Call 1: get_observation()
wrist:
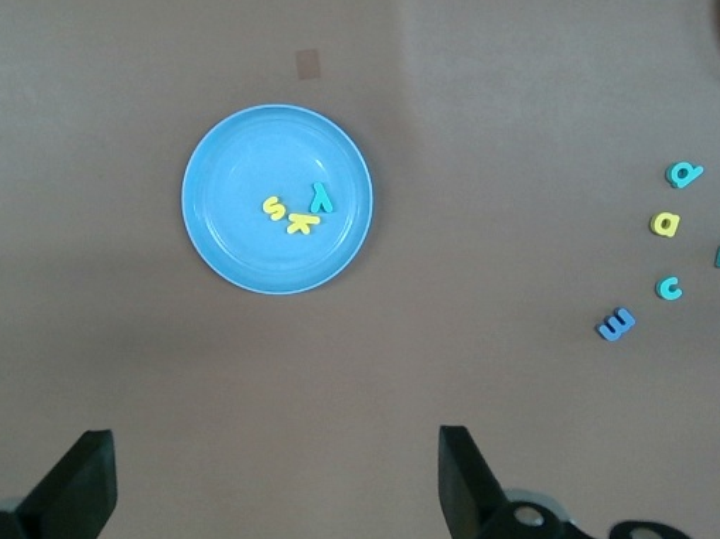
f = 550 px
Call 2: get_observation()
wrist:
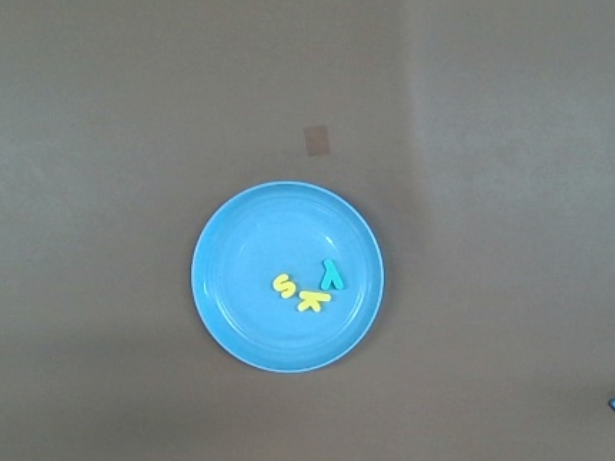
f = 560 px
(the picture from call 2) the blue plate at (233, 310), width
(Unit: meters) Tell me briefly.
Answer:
I'd estimate 0.199m.
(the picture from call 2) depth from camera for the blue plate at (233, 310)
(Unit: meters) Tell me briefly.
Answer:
It's roughly 0.592m from the lens.
